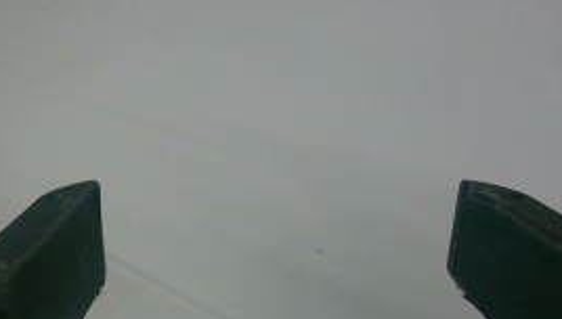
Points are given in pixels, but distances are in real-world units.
| the point at (233, 240) distance from the point at (185, 187) | 2 inches |
| lens-to-point at (546, 317) distance | 3 inches |
| depth of the point at (323, 78) | 11 inches |
| the point at (319, 5) depth | 12 inches |
| the point at (252, 227) depth from viewpoint | 9 inches |
| the point at (323, 261) depth | 9 inches |
| camera depth of the point at (233, 240) | 9 inches |
| real distance the point at (319, 5) to the point at (323, 78) | 3 inches |
